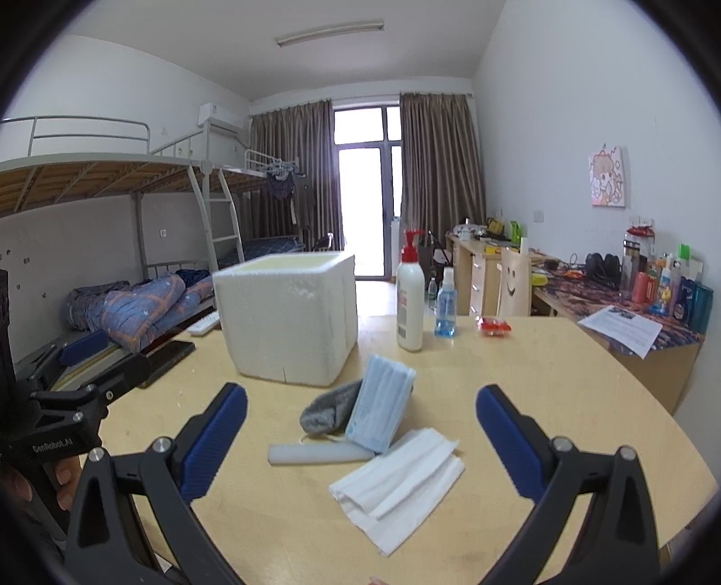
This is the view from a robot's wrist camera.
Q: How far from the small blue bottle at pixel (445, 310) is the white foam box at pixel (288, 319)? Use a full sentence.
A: The white foam box at pixel (288, 319) and the small blue bottle at pixel (445, 310) are 29.1 cm apart.
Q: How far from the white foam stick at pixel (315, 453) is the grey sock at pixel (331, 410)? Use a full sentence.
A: The grey sock at pixel (331, 410) and the white foam stick at pixel (315, 453) are 5.3 cm apart.
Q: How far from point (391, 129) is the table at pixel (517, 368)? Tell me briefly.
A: The table at pixel (517, 368) and point (391, 129) are 392.6 cm apart.
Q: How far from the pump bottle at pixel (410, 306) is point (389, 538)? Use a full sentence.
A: Point (389, 538) and the pump bottle at pixel (410, 306) are 33.5 cm apart.
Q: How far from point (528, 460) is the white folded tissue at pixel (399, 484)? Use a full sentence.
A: The white folded tissue at pixel (399, 484) and point (528, 460) are 17.3 cm apart.
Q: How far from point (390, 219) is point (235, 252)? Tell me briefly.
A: Point (235, 252) and point (390, 219) are 215.6 cm apart.
